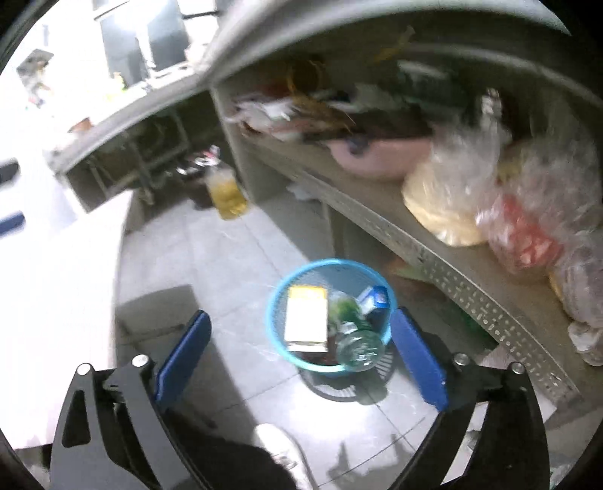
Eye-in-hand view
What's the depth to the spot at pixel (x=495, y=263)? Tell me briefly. Measured from the camera, the spot at pixel (x=495, y=263) is 23.4 centimeters away.
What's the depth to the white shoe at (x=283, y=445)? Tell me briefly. Measured from the camera, the white shoe at (x=283, y=445) is 35.8 centimeters away.
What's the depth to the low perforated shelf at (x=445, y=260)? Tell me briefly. Measured from the camera, the low perforated shelf at (x=445, y=260) is 26.8 centimeters away.
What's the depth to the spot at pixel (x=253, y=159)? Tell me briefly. Measured from the camera, the spot at pixel (x=253, y=159) is 104.0 centimeters away.
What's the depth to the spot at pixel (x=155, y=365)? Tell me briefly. Measured from the camera, the spot at pixel (x=155, y=365) is 6.9 centimeters away.
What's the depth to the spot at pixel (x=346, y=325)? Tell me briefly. Measured from the camera, the spot at pixel (x=346, y=325) is 34.7 centimeters away.
